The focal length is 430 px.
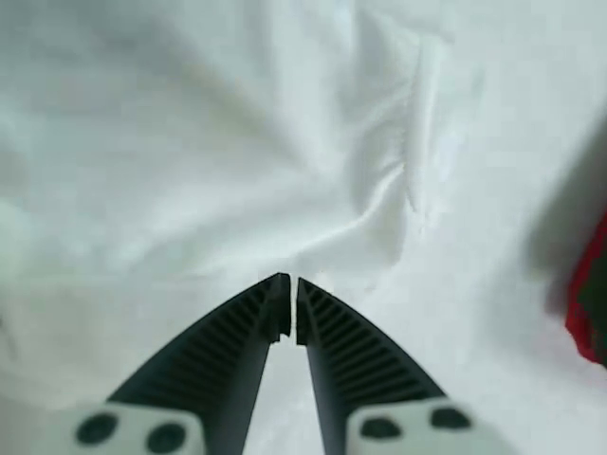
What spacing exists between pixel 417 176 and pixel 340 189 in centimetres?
3.2

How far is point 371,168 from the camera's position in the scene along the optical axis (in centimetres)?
17.1

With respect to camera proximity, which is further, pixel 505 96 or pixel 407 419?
pixel 505 96

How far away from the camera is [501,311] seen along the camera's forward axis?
186 millimetres

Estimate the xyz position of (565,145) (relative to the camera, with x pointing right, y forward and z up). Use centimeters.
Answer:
(10.2, 17.3, 3.3)

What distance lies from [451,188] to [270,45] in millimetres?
90

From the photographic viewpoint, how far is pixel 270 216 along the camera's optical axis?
17.3 cm

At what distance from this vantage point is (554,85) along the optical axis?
0.17 m

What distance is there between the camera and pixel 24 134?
0.16 m

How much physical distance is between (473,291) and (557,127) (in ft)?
0.24

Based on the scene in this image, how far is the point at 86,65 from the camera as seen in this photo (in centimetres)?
15.9

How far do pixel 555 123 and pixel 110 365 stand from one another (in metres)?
0.21

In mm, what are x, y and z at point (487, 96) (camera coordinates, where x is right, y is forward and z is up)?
(68, 168, 52)

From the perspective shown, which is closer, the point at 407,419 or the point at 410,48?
the point at 407,419

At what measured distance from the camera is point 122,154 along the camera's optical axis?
0.17 meters

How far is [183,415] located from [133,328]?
0.12 metres

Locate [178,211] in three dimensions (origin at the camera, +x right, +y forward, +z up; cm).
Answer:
(-5.4, 17.1, 0.6)

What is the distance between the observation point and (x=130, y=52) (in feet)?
0.52

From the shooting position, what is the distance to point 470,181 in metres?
0.17

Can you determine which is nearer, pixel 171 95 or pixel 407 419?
pixel 407 419

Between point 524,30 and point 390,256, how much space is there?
101 millimetres
